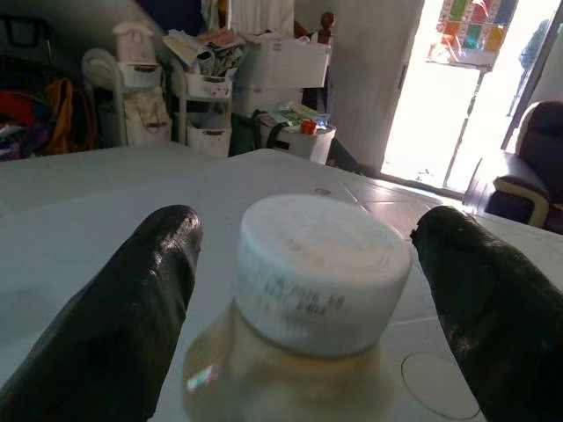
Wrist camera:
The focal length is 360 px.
Along the camera's viewing axis, the spot at (75,173) is 91.9 cm out.
From where the picture was taken, the spot at (515,261) is about 7.2 cm away.
From the lens, the spot at (198,182) is about 48.5 cm away.
The actual distance between the spot at (75,173) and the spot at (35,278) is close to 75.6 cm.
The distance between the lens and the spot at (42,297) is 24.7 cm.
Between the spot at (35,278) and the spot at (71,243), the more distant from the lens is the spot at (71,243).
